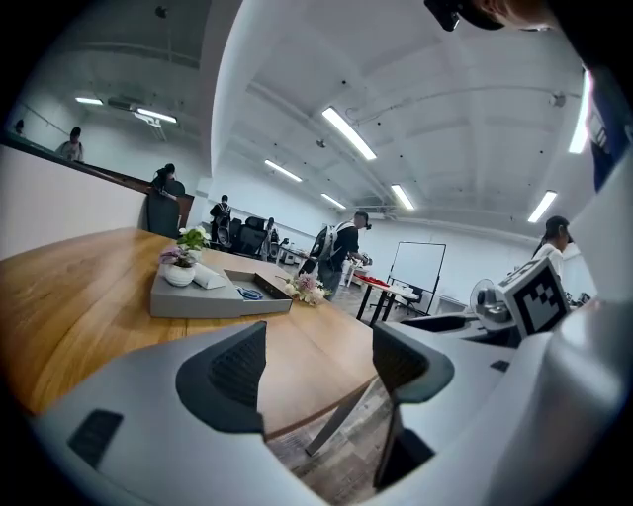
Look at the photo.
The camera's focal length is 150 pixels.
depth diff the scissors at <250, 293> - the spot at pixel <403, 330>:
35 centimeters
the spot at pixel <298, 115> observed depth:
243 centimeters
camera depth of the spot at pixel <252, 297>:
40 centimeters
farther from lens, the spot at pixel <244, 202> or the spot at pixel <409, 273>:
The spot at pixel <244, 202>
sensor-to-spot at pixel <443, 279> distance:
356 centimeters
camera depth of the spot at pixel <412, 170>:
323 centimeters
